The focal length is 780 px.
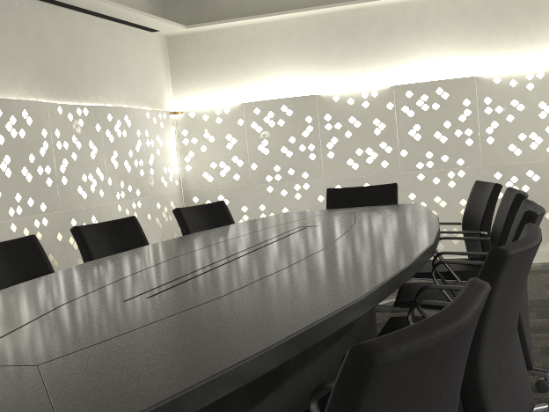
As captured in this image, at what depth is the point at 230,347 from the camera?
1.29 m

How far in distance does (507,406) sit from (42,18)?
4.03 metres

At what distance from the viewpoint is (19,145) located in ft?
14.3

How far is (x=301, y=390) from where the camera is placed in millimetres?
2046

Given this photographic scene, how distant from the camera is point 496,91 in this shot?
18.4 feet

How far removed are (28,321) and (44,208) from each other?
3059 millimetres

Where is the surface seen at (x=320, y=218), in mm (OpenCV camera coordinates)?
(218, 60, 3667)

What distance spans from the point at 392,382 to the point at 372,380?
50mm

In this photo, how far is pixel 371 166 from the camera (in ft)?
19.4

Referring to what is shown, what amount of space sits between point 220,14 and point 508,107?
7.83ft

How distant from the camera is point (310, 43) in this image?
20.1ft

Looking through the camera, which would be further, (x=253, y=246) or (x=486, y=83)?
(x=486, y=83)

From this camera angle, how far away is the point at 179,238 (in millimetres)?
3362

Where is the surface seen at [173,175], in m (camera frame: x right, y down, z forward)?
(-0.80, -0.24, 6.24)

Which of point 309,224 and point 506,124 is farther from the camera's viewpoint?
point 506,124

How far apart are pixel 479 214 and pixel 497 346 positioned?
2205 mm

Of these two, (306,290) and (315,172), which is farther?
(315,172)

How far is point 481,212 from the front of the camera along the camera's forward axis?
11.9 feet

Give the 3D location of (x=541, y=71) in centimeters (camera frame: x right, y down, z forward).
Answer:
(189, -95, 552)

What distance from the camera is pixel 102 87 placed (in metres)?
5.41

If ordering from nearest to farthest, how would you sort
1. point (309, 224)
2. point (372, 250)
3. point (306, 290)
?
point (306, 290) < point (372, 250) < point (309, 224)

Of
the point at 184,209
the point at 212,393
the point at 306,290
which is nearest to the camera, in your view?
the point at 212,393

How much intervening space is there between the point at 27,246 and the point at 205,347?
5.97 ft
